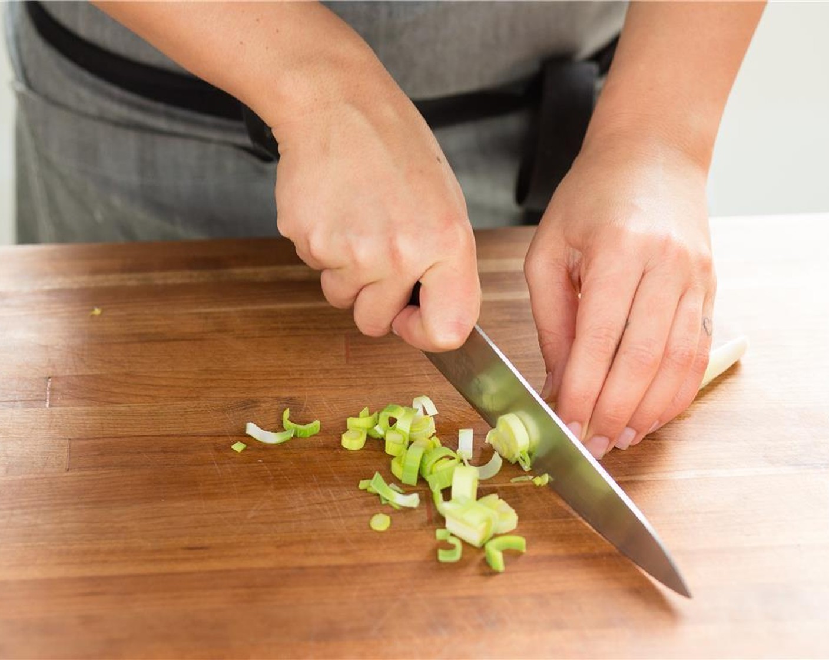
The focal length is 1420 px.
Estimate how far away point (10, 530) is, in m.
0.675
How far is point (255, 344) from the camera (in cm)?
79.9
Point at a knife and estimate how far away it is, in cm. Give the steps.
Pixel: (556, 452)
Endpoints: (412, 293), (688, 597)
Span in the image = √((688 − 412)² + (597 − 293)²) = 411 px
True span ≈ 20.1 cm
Depth = focal length × true span ÷ span in the image = 1420 × 20.1 ÷ 411 = 69.4 cm
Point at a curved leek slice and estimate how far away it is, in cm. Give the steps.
Pixel: (268, 434)
Endpoints: (245, 430), (292, 436)
Span in the image = √((292 − 245)² + (436 − 430)²) = 47 px
True span ≈ 2.5 cm
Depth = focal length × true span ÷ span in the image = 1420 × 2.5 ÷ 47 = 75.5 cm
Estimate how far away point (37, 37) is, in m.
0.900
